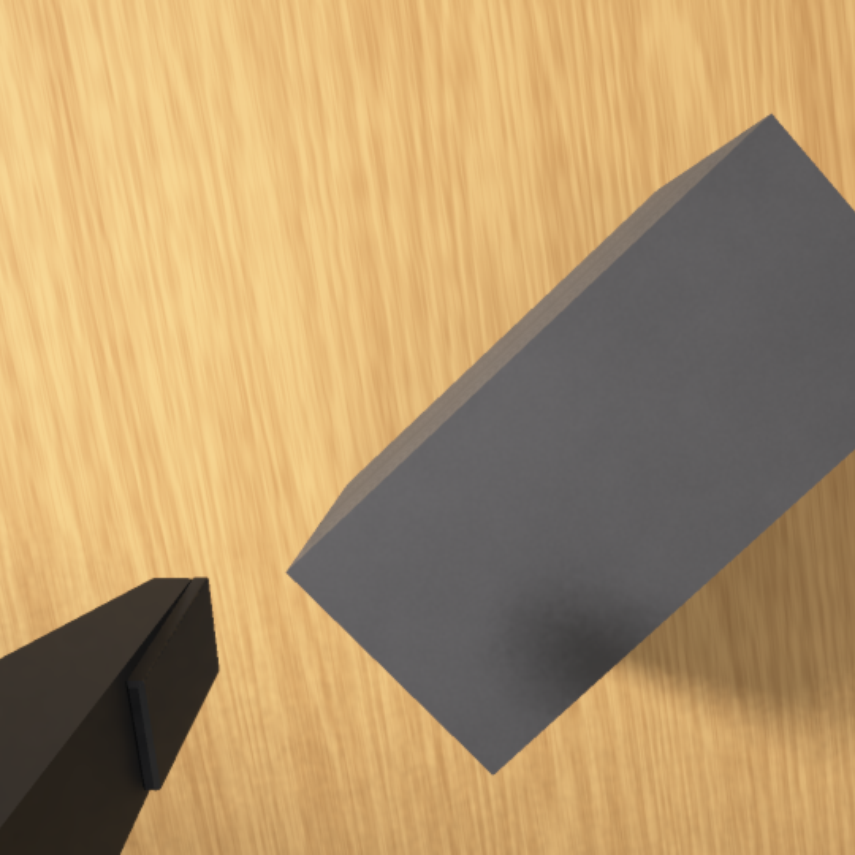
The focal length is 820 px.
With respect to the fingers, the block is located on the right.
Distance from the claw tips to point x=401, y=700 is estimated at 125 mm.
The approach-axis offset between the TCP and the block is 40 mm.
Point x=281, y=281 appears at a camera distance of 189 mm.
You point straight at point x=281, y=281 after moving 57 mm to the left and 18 mm up.
